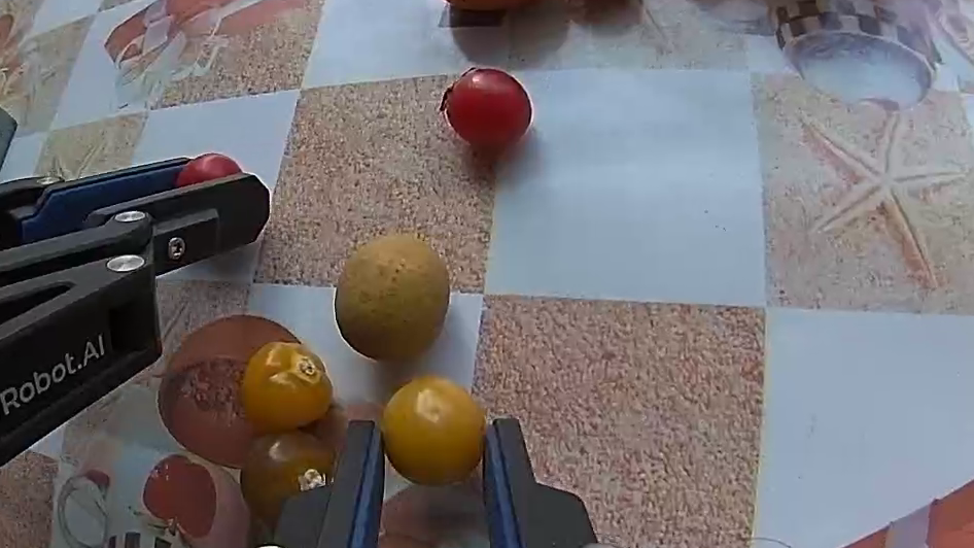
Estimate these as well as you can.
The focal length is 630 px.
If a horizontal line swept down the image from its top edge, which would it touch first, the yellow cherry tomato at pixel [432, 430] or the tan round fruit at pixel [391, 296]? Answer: the tan round fruit
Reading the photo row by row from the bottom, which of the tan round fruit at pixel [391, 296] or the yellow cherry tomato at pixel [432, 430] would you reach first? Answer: the yellow cherry tomato
